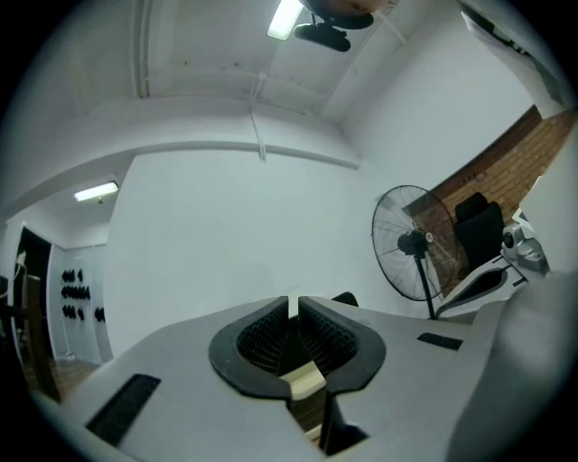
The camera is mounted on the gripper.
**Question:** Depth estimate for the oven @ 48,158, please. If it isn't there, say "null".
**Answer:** null

**Question:** Find the pedestal fan. Give the pixel, then the depth in millimeters. If it isn't there, say "null".
**Answer:** 411,244, 772 millimeters

